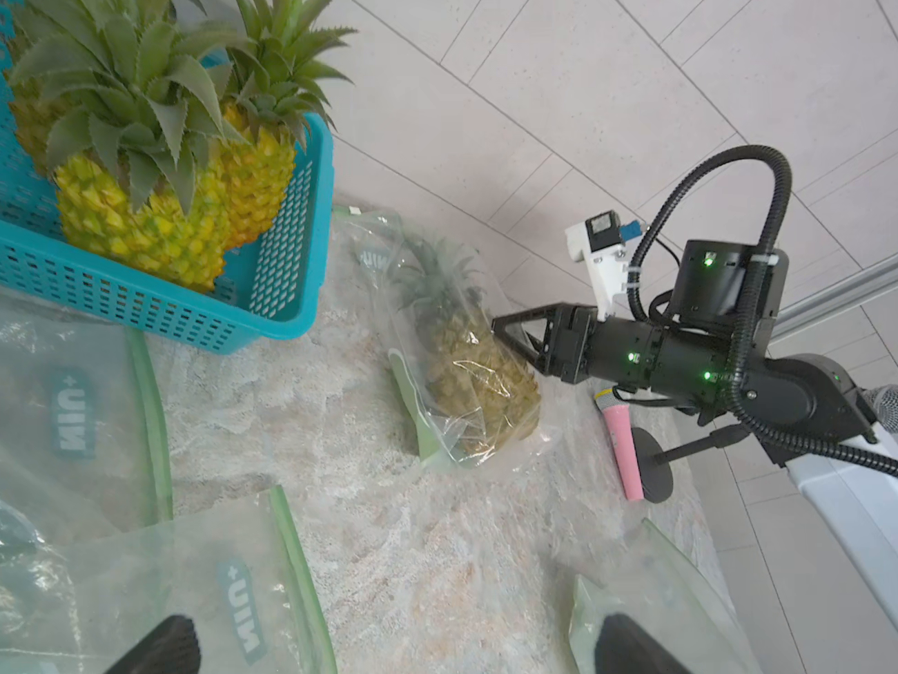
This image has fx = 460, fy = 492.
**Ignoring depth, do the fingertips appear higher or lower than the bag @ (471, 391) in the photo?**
In the photo, the fingertips appear lower than the bag @ (471, 391).

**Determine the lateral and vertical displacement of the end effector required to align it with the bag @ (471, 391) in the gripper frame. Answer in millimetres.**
Move the gripper 69 mm right and 134 mm down.

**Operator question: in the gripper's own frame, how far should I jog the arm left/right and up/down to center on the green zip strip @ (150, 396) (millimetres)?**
It's 192 mm left and 91 mm down.

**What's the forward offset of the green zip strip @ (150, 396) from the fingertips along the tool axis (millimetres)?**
About 245 mm, forward only.

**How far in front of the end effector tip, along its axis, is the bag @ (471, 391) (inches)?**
12.8 in or so.

